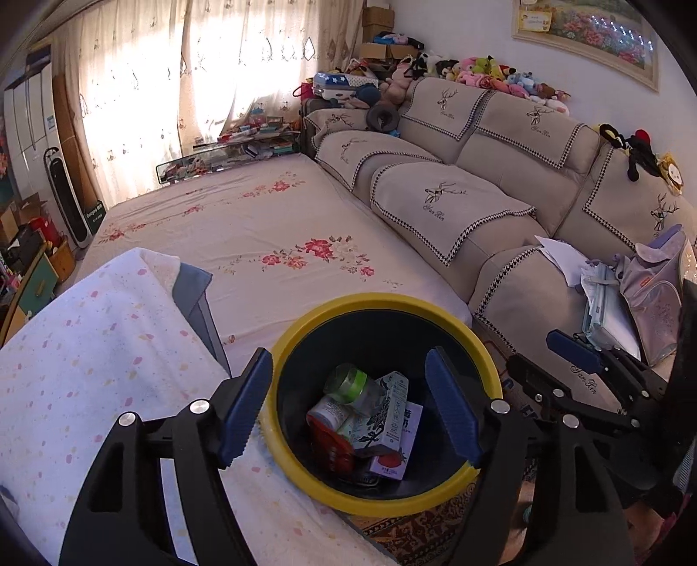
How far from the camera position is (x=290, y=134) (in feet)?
6.622

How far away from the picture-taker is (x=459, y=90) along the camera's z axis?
48.91 inches

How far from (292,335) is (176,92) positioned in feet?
8.443

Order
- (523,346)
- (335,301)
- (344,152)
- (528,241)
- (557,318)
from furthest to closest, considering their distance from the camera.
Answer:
(344,152)
(528,241)
(523,346)
(557,318)
(335,301)

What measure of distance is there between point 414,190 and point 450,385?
41.80 inches

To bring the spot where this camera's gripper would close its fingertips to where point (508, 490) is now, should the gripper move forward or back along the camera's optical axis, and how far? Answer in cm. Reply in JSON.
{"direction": "back", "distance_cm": 8.9}

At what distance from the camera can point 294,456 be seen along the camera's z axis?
0.184m

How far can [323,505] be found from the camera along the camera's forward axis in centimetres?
16.9

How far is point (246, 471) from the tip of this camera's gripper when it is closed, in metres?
0.136

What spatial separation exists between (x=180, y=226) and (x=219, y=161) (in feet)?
3.090

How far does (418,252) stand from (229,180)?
4.621ft

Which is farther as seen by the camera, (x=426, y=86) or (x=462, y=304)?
(x=426, y=86)

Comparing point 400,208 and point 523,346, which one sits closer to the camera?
point 523,346

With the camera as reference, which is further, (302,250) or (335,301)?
(302,250)

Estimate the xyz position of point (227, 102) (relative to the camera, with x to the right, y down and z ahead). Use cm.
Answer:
(-107.6, -167.0, 183.4)

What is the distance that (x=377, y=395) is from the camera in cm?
33.5

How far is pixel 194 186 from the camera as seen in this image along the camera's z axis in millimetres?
1656

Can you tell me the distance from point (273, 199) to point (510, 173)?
130.8cm

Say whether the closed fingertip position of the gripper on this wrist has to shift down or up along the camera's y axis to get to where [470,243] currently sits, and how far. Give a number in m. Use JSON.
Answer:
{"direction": "up", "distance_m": 0.181}

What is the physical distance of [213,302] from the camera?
88.8 cm

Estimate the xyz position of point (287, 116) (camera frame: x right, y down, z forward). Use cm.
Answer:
(-56.3, -163.4, 214.5)

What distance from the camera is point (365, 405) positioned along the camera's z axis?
32.5cm

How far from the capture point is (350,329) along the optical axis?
310 mm

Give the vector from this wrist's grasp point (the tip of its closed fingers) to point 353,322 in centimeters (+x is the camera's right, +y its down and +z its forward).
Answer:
(0.9, 0.6, 17.5)

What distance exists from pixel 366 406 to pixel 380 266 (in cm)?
78.4

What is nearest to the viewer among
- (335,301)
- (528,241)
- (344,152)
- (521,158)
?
(335,301)

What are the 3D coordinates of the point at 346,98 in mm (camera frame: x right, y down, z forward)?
(6, -1435, 1673)
